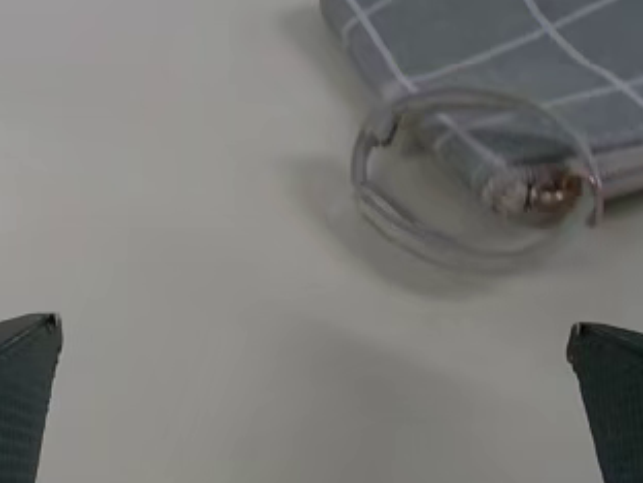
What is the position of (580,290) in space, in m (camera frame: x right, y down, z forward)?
(0.052, 0.010, 0.168)

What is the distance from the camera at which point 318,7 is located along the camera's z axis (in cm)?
26.9

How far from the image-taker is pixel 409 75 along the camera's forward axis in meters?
0.215

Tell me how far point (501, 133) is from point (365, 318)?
54mm

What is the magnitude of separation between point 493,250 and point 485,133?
2.7cm

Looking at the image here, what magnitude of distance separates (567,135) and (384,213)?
42 mm

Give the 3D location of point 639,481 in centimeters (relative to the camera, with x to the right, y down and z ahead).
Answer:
(3.3, 2.5, 8.5)

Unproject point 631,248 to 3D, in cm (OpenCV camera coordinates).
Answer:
(6.5, 0.2, 17.7)

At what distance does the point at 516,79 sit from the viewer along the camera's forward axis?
0.203m

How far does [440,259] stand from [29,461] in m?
0.109

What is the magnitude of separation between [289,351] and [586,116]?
0.293 feet

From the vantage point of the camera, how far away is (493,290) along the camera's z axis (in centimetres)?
16.8

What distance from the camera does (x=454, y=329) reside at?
0.159m

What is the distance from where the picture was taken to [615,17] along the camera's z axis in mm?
216

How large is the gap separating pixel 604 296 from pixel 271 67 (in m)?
0.119

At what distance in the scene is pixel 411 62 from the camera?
0.714 ft

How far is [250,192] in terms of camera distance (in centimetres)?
19.3

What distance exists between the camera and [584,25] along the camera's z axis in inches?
8.50
